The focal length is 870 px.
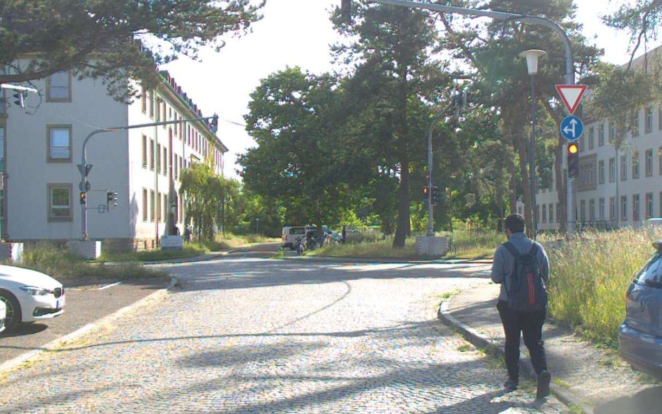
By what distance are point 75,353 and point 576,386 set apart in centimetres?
716

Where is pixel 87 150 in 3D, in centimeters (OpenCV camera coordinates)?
(-1495, -328, 5470)

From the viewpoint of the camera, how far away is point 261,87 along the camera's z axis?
64.5 m

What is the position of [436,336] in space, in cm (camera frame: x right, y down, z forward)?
(160, 186, 1310)

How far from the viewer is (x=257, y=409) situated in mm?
7644

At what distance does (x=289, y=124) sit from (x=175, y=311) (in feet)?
149

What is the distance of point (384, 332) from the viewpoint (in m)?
13.6

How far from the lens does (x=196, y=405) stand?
26.0 feet

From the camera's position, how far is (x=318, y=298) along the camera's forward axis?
20.1 m

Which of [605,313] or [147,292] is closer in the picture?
[605,313]

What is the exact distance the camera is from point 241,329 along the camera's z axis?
14.0 m

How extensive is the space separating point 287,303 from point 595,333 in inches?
341

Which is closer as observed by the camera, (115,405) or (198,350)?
(115,405)

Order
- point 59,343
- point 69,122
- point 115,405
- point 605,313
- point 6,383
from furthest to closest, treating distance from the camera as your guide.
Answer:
point 69,122, point 59,343, point 605,313, point 6,383, point 115,405

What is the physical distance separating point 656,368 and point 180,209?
71.1 metres

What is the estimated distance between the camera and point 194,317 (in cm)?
1624

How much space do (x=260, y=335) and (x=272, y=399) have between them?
502cm

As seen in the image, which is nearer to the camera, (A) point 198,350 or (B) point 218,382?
(B) point 218,382

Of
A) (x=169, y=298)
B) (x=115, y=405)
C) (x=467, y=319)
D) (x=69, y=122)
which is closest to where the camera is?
(x=115, y=405)

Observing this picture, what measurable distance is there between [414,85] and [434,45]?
4059 mm

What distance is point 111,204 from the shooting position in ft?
150

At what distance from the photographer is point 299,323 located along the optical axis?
14751mm

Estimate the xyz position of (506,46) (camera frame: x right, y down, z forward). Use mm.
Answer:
(9104, -7951, 45252)
